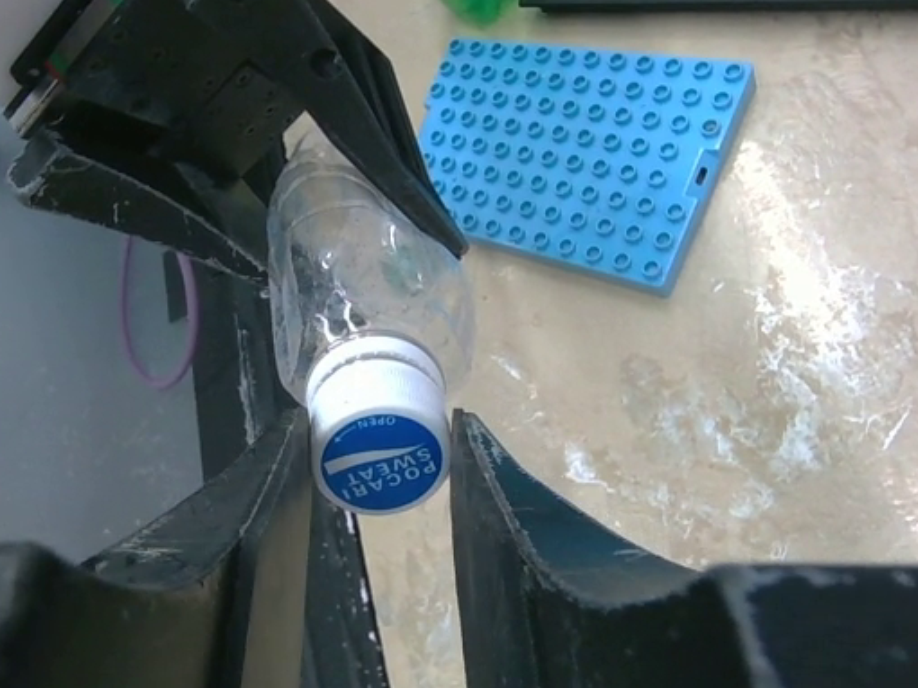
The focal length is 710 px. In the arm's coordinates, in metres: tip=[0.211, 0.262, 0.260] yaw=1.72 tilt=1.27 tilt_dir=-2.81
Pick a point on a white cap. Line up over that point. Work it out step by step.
White cap: at (378, 407)
Spot straight below the gripper: (383, 427)
Offset right in the picture ≈ 0.006 m
Offset up in the picture ≈ 0.001 m
Picture right, in the arm's axes = (cos(yaw), sin(yaw)) = (cos(1.72), sin(1.72)) = (-0.149, 0.989)
Picture up, in the arm's axes = (-sin(yaw), cos(yaw)) = (-0.989, -0.149)
Move = offset right × picture right + offset up × picture up = 0.006 × (-0.149, 0.989) + 0.001 × (-0.989, -0.149) = (-0.002, 0.006) m
Target = tip + move = (0.211, 0.262) + (-0.002, 0.006) = (0.209, 0.268) m
Length of the move = √((-0.002)² + 0.006²) = 0.006 m
Lined up to begin with (within 0.02 m)? 0.006 < 0.02, so yes
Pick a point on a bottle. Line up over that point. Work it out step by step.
Bottle: at (373, 323)
Spot straight below the gripper: (383, 427)
Offset right in the picture ≈ -0.004 m
Offset up in the picture ≈ 0.025 m
Picture right, in the arm's axes = (cos(yaw), sin(yaw)) = (cos(1.72), sin(1.72)) = (-0.149, 0.989)
Picture up, in the arm's axes = (-sin(yaw), cos(yaw)) = (-0.989, -0.149)
Move = offset right × picture right + offset up × picture up = -0.004 × (-0.149, 0.989) + 0.025 × (-0.989, -0.149) = (-0.024, -0.008) m
Target = tip + move = (0.211, 0.262) + (-0.024, -0.008) = (0.187, 0.254) m
Length of the move = √((-0.024)² + (-0.008)²) = 0.025 m
Lined up to begin with (within 0.02 m)? 0.025 ≥ 0.02, so no
